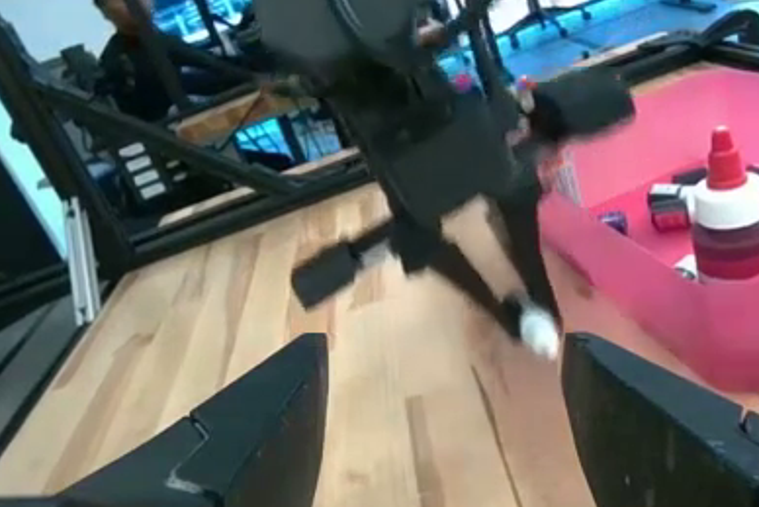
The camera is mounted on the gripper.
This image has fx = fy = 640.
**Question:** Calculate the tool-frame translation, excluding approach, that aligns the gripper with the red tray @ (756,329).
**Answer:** Right 14.1 cm, down 6.5 cm.

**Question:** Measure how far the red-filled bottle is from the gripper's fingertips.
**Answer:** Approximately 21.7 cm.

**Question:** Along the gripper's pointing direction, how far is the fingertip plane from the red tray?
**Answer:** Approximately 14.7 cm.

